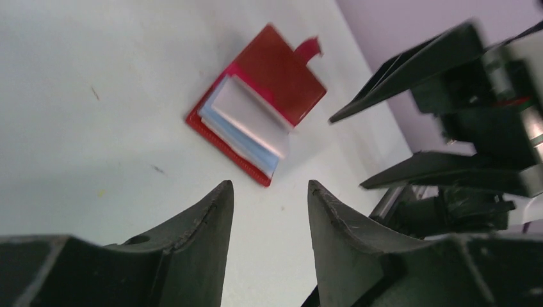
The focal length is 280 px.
Query: Tell me whether the point at <454, 18> is closer to the camera than the point at <25, 203>. Return JSON.
Result: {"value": false}
Query: Please report the distance between the lens and the point at <415, 210>. In centimeters, please. Return JSON.
Result: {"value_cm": 44.7}
Query: I'd like the distance from the camera to the point at <95, 96>. In centimeters, please. Return JSON.
Result: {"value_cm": 19.8}
